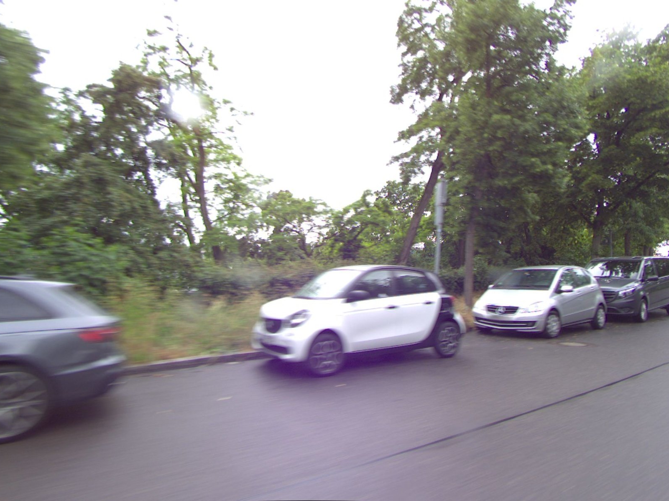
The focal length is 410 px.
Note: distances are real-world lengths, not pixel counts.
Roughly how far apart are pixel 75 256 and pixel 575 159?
18406 mm

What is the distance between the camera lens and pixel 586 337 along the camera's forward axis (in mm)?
8681

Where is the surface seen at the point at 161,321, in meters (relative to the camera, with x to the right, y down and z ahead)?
(-2.94, 1.16, 6.82)

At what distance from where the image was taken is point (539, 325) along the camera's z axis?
906 centimetres

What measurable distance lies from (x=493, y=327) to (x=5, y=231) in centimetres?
1256

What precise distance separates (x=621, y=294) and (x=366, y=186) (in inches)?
405

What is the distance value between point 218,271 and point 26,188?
5.81 m

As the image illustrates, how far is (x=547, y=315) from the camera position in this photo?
926 centimetres

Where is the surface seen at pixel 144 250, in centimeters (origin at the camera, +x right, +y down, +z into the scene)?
(-551, -1, 1168)

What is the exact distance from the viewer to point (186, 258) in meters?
12.7

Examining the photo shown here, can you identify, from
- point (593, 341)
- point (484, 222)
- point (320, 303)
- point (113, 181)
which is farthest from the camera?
point (484, 222)

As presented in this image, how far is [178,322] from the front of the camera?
25.3 ft

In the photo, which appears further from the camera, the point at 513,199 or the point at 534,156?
the point at 513,199

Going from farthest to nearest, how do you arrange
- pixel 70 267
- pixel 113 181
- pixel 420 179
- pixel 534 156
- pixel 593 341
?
pixel 420 179
pixel 113 181
pixel 534 156
pixel 70 267
pixel 593 341

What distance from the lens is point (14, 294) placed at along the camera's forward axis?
3602mm

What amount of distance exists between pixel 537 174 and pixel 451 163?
3.77 meters

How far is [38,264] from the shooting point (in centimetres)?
885

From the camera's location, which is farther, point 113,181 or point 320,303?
point 113,181

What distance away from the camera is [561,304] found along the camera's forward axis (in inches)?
384

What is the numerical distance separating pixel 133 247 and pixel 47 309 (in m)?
8.90

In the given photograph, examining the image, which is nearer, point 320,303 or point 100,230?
point 320,303

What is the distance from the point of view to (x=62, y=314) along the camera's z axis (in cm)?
372

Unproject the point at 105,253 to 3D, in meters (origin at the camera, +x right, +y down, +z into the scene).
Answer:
(-5.69, 0.08, 9.92)
